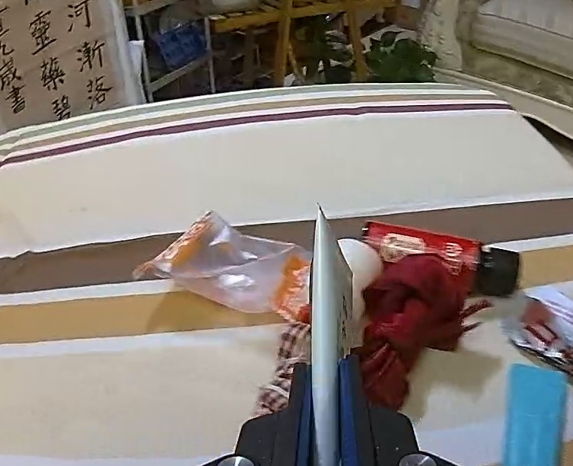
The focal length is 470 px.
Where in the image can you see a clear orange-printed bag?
(235,260)

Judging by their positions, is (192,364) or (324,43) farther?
(324,43)

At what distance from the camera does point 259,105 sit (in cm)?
35.3

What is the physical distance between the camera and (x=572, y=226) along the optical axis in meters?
0.222

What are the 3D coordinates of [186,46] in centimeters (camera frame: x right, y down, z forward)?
(-32.0, -58.2, 135.8)

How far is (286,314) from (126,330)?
0.237 ft

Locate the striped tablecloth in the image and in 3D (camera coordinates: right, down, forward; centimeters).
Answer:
(14, 237), at (-16.7, 0.1, 25.1)

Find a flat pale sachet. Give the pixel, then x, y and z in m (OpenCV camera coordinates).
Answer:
(328, 298), at (0.011, 0.018, 0.124)

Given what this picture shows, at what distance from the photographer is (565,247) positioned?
0.210 meters

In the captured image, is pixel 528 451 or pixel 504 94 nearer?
pixel 528 451

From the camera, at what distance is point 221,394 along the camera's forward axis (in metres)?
0.167

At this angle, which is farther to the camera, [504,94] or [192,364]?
[504,94]

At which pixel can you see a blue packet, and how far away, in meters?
[536,424], 0.136 meters

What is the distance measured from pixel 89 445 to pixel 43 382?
40mm

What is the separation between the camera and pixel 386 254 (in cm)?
19.1

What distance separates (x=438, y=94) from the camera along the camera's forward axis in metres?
0.358

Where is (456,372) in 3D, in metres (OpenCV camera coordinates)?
(0.065, 0.053, 0.165)

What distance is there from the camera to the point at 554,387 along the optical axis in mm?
148

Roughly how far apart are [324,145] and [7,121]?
80.9 cm

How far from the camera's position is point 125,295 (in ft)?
0.686

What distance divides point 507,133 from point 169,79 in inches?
47.23
